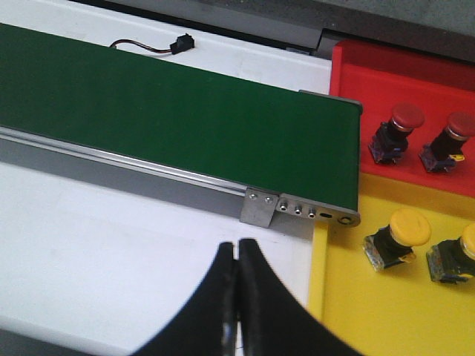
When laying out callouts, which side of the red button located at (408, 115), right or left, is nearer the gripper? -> Left.
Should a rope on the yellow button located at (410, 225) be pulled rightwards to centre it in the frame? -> No.
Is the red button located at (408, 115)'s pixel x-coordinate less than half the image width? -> No.
